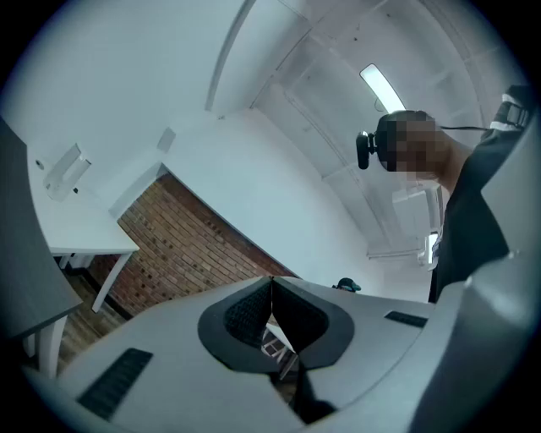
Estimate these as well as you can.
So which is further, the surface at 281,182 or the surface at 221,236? the surface at 281,182
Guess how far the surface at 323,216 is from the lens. 1.96 meters
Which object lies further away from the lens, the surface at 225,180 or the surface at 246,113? the surface at 246,113
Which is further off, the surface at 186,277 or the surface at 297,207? the surface at 297,207
